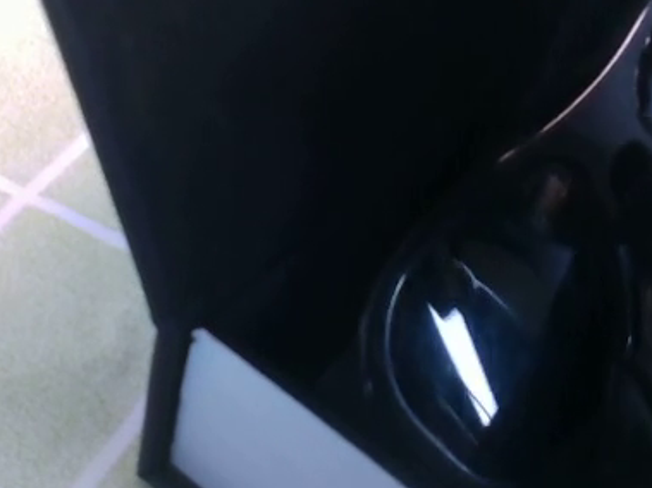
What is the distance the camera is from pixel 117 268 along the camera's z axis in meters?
0.173

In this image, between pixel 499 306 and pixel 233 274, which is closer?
pixel 233 274

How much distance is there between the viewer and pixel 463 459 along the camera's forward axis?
140 millimetres

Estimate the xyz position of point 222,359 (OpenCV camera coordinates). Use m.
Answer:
(-0.012, 0.014, 0.124)

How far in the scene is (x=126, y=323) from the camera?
16.6cm

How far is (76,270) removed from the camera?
0.170m

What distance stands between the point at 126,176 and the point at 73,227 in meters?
0.074

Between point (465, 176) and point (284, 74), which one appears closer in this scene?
point (284, 74)

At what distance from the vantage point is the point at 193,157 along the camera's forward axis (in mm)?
111

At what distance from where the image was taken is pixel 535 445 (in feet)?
0.465

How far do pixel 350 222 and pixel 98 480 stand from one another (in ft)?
0.169

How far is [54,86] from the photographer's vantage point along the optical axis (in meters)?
0.197

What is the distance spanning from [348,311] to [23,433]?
0.052 metres

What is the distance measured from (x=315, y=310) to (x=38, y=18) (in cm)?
9.5

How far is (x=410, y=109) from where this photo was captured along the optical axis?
0.151 metres

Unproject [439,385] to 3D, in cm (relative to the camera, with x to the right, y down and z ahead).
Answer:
(1.6, 2.0, 14.6)

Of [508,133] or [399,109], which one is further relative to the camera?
[508,133]

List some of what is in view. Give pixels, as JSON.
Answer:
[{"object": "black glasses", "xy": [472, 356]}]
